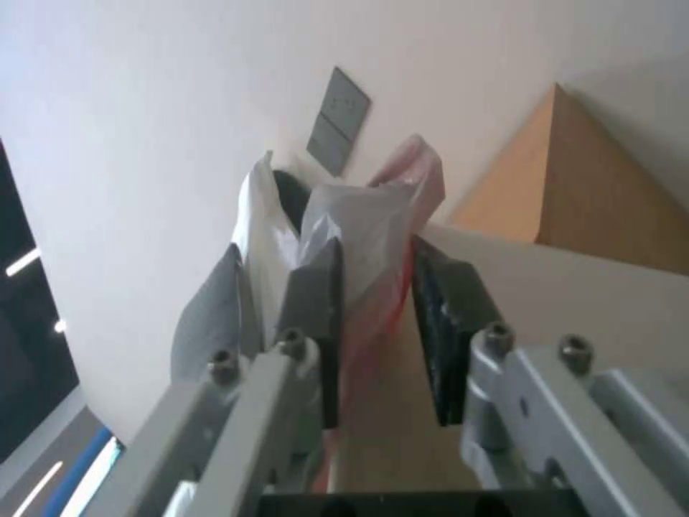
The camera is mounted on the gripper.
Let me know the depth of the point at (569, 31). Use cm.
50.3

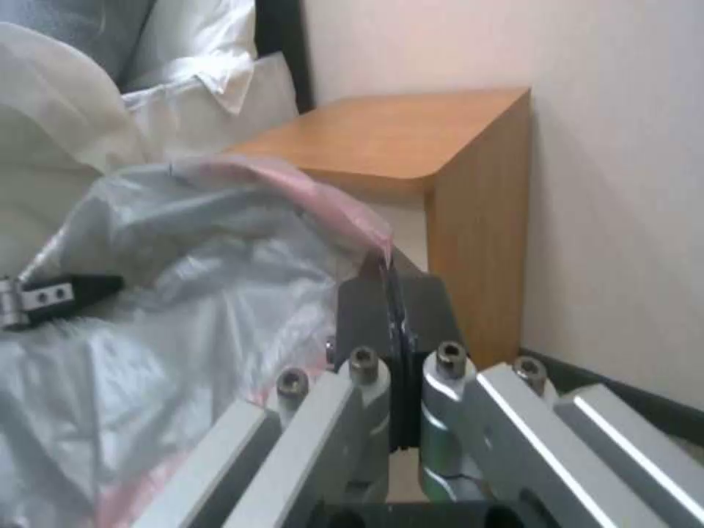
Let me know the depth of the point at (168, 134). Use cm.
58.9

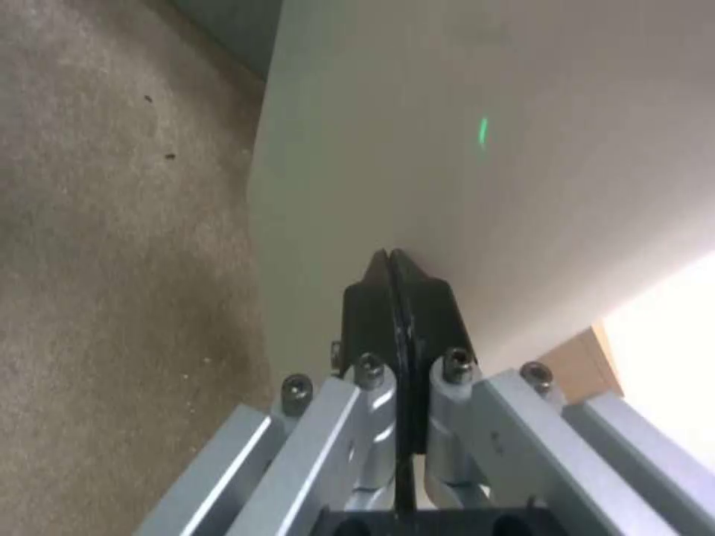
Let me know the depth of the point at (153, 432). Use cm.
43.7

